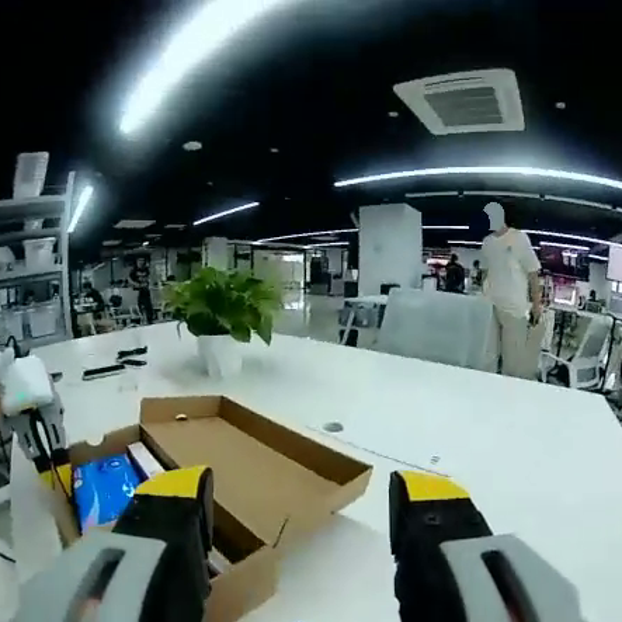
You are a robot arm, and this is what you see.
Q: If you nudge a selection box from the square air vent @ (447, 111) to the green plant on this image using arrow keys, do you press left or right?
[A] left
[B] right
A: A
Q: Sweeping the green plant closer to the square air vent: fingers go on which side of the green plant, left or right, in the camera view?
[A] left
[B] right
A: A
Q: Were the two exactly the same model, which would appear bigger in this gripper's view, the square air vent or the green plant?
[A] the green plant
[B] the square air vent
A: A
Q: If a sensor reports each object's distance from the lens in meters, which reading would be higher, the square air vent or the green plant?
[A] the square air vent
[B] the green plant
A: A
